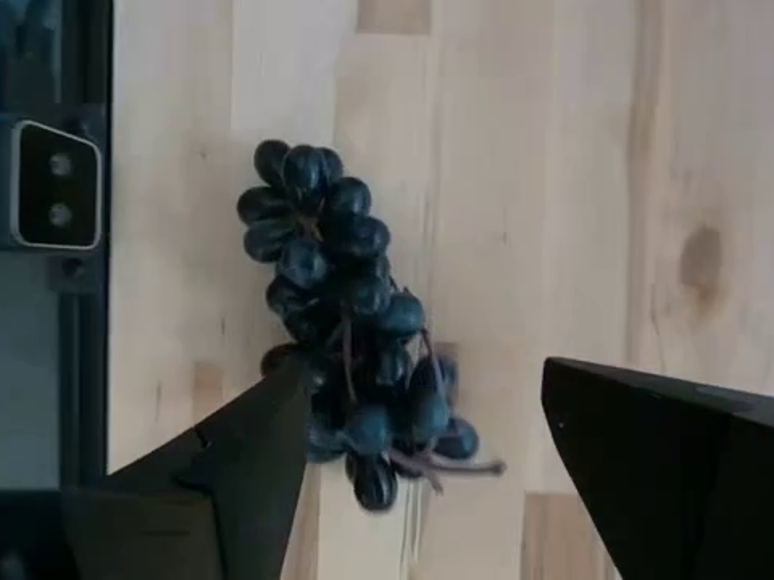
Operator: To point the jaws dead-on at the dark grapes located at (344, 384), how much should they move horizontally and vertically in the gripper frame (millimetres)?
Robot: It's 24 millimetres left and 41 millimetres down.
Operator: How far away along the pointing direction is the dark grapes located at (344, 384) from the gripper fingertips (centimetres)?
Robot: It's 6.8 centimetres.
